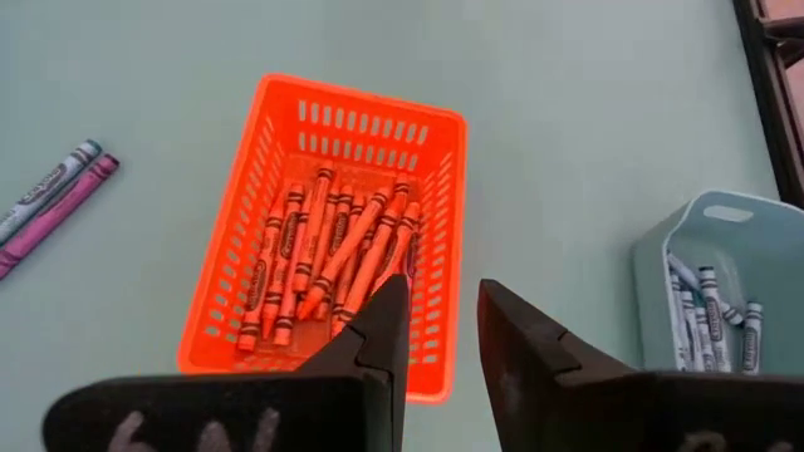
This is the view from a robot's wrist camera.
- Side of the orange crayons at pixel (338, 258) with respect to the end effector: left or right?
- Confirmed: left.
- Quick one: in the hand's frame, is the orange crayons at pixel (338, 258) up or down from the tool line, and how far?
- You'd move 40 millimeters down.
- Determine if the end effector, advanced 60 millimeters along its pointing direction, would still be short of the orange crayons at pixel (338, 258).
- yes
